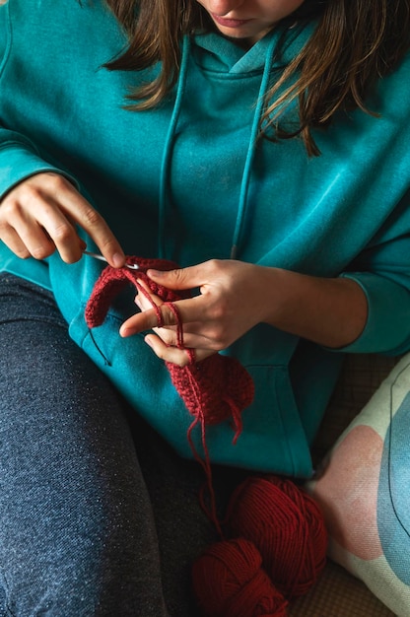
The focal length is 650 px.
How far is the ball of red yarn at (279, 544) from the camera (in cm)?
90.4
